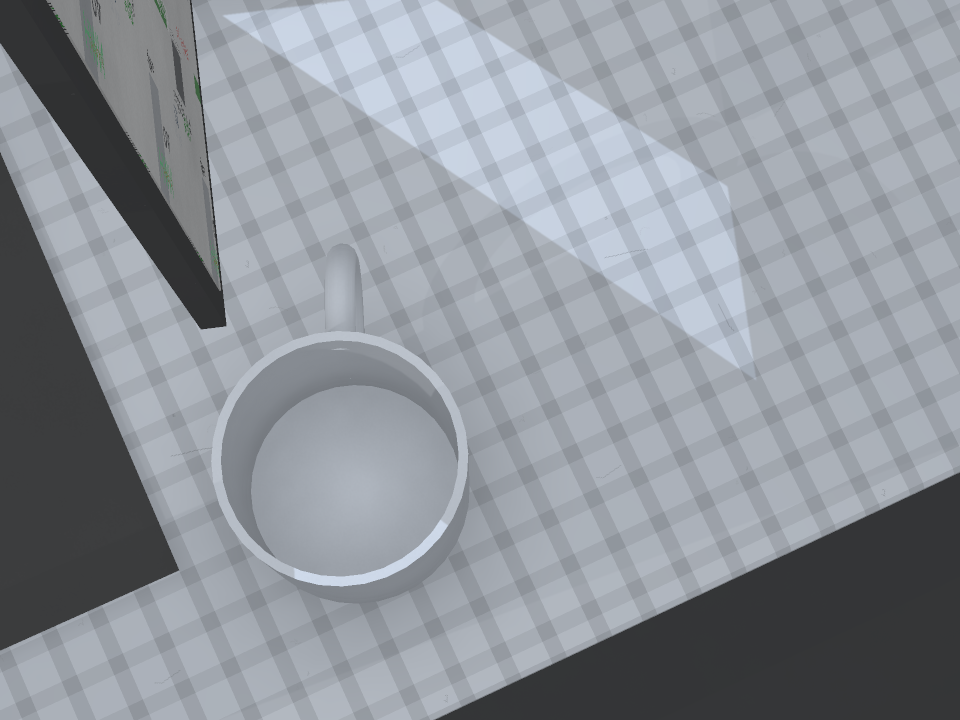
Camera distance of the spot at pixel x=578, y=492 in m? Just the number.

0.770

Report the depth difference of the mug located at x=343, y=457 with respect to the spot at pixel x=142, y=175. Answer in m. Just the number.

0.260

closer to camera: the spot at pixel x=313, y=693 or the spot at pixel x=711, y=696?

spot at pixel x=313, y=693

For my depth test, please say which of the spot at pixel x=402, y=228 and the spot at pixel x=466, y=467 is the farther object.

spot at pixel x=402, y=228

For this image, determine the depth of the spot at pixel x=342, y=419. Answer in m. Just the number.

0.770

